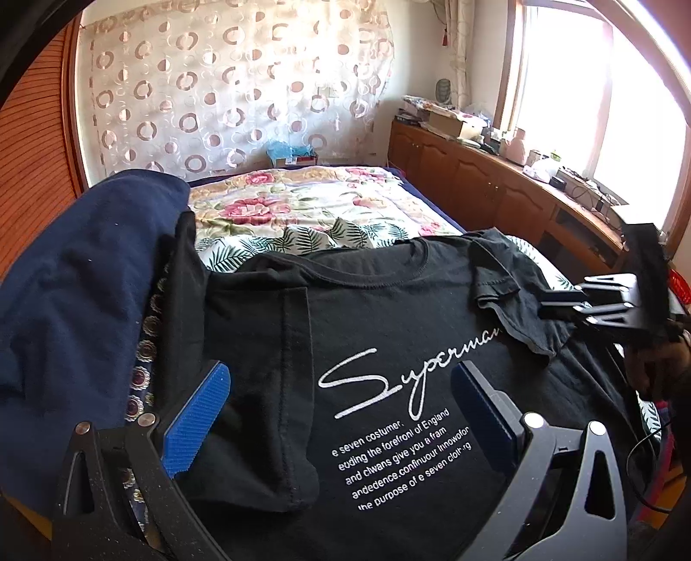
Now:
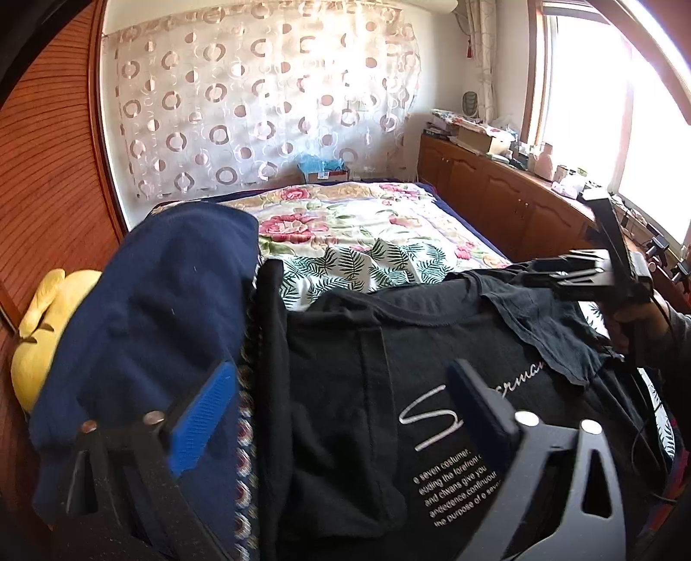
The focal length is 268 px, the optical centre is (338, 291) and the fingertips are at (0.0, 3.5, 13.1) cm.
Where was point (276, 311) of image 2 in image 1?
[181, 259]
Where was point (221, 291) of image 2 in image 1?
[134, 242]
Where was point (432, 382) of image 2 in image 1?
[361, 345]
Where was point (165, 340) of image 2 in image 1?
[81, 288]
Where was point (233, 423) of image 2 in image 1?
[126, 365]
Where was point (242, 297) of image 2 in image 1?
[154, 248]
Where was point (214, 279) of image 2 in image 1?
[130, 232]
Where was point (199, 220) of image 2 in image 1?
[130, 184]
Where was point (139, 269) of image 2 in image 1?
[70, 228]
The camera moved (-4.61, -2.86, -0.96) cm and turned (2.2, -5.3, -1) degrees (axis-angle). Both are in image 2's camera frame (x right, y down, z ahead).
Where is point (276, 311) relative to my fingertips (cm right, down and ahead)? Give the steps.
Match in image 1: (181, 259)
Lens distortion: too large to triangulate
Estimated depth ≈ 17.3 cm
Right of the camera = (x - centre x) × depth / focal length = (276 - 338) × 17.3 / 268 = -4.0 cm
Down from the camera = (y - centre y) × depth / focal length = (311 - 291) × 17.3 / 268 = 1.3 cm
From the fingertips = (right, down, depth) - fingertips = (-4.0, 1.3, 17.3) - (0.0, 3.5, 13.1) = (-4.0, -2.2, 4.2) cm
Would closing now pinch that exact spot? no
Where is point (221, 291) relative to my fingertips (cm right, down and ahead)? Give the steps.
Match in image 1: (134, 242)
Lens distortion: too large to triangulate
Estimated depth ≈ 15.9 cm
Right of the camera ≈ -7.5 cm
Down from the camera ≈ 0.1 cm
From the fingertips = (right, down, depth) - fingertips = (-7.5, 0.1, 15.9) - (0.0, 3.5, 13.1) = (-7.5, -3.4, 2.8) cm
Would closing now pinch that exact spot? no
